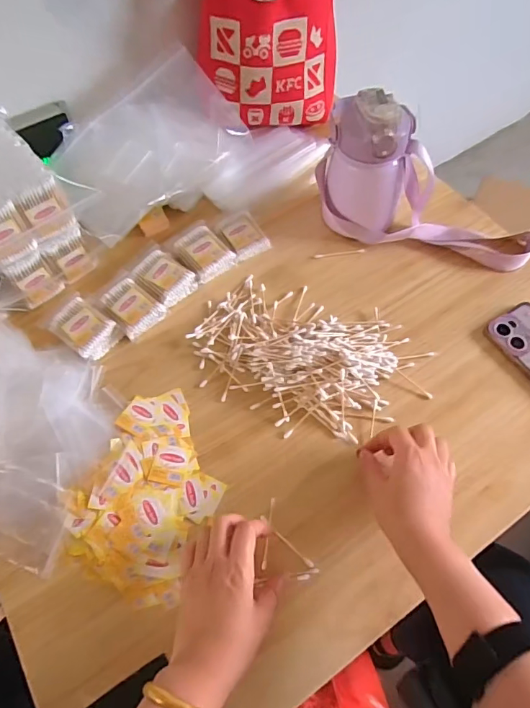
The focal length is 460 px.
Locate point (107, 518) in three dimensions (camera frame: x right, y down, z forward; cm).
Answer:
(-16.7, 17.4, 48.6)

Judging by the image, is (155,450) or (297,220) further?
(297,220)

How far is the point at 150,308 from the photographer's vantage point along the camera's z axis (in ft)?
1.902

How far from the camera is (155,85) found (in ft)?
2.191

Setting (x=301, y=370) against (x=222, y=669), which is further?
(x=301, y=370)

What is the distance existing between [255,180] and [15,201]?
36.6 centimetres

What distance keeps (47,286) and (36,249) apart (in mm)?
58

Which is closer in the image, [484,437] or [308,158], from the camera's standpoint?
[484,437]

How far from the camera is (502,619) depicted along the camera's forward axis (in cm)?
33.5

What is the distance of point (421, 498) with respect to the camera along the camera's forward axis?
0.406m

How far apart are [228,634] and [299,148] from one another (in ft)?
2.242

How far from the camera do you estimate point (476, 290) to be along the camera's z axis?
0.610 m

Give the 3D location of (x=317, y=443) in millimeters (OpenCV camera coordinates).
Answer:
(59, 102, 519)

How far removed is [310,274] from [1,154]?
1.358 feet

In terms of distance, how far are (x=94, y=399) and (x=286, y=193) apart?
0.414 meters

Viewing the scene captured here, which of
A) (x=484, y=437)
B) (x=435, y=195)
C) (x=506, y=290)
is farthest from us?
(x=435, y=195)

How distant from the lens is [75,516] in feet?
1.591

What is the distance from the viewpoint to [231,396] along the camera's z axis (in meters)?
0.548

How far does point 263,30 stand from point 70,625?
76.8cm

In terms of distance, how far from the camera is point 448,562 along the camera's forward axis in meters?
0.371

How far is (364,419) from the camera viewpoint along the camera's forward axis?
530mm

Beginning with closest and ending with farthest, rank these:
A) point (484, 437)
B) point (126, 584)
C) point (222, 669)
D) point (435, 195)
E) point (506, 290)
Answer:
1. point (222, 669)
2. point (126, 584)
3. point (484, 437)
4. point (506, 290)
5. point (435, 195)

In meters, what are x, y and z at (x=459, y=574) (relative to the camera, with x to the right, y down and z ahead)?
(0.155, 0.175, 0.363)
